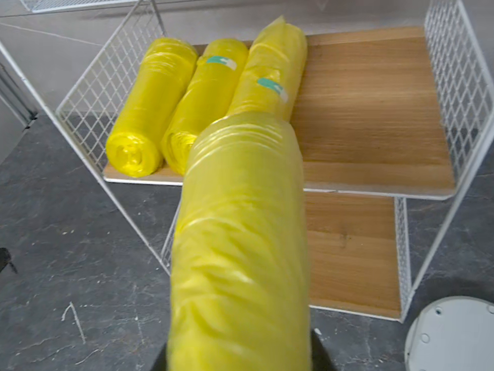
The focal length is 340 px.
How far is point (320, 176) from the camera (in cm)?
26.0
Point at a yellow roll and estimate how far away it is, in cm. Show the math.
Position in the image: (166, 68)
Edge pixels: (126, 174), (173, 39)
Apparent span = √((173 - 126)² + (174 - 39)²) = 143 px
Physical span ≈ 13.4 cm
Distance from the camera = focal length × physical span / apparent span = 340 × 13.4 / 143 = 31.9 cm
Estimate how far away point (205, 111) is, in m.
0.270
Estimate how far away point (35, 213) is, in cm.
63.9
